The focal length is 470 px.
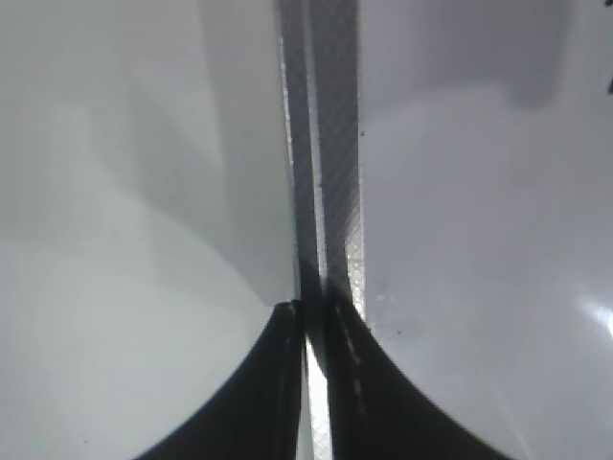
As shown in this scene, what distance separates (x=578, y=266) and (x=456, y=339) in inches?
1.45

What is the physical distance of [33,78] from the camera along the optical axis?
104 millimetres

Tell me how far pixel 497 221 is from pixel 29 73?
11.2cm

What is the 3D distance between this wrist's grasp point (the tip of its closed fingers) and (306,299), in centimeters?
1.0

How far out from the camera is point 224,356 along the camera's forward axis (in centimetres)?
13.4

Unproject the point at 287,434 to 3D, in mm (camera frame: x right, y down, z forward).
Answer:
(-3, 32, 69)

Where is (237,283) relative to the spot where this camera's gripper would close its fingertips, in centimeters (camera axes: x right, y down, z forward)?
(-2.1, -1.3, 0.5)

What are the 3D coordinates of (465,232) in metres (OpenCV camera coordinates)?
(0.039, 0.004, 0.116)

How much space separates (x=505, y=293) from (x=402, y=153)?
0.159ft

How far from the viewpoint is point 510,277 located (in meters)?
0.122

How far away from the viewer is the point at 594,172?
0.374 feet

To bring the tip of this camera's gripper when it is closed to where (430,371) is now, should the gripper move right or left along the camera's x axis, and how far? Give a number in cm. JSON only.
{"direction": "right", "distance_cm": 3.2}

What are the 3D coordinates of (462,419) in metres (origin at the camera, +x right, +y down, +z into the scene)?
(0.046, 0.061, 0.141)

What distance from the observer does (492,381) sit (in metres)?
0.134

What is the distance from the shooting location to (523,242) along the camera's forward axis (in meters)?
0.119

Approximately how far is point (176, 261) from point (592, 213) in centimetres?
10.5

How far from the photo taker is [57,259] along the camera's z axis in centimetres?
12.0

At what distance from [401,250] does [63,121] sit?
0.277 feet

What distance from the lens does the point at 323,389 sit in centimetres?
13.1

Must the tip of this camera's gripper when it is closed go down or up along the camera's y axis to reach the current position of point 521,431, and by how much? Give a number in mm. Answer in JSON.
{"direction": "down", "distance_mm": 34}

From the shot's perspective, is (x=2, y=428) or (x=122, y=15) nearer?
(x=122, y=15)

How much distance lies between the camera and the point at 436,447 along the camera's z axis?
0.207ft

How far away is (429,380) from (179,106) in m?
0.099
